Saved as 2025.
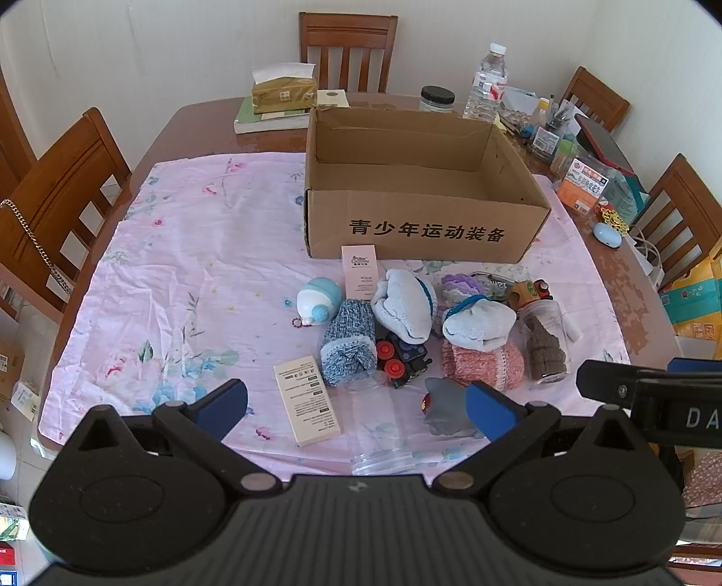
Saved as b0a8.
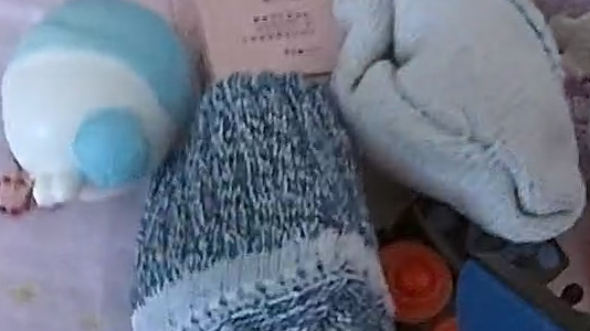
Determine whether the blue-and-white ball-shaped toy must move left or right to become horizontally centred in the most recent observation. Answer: right
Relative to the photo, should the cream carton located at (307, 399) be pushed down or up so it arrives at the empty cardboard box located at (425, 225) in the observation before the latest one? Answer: up
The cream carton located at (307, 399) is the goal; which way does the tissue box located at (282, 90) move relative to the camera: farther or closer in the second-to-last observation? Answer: closer
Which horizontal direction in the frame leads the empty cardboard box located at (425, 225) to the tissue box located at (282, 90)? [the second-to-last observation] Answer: left
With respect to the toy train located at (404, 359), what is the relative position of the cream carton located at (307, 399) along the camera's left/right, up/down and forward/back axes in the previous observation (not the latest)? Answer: left: 89 mm, then down: 33 mm, then back: 26 mm
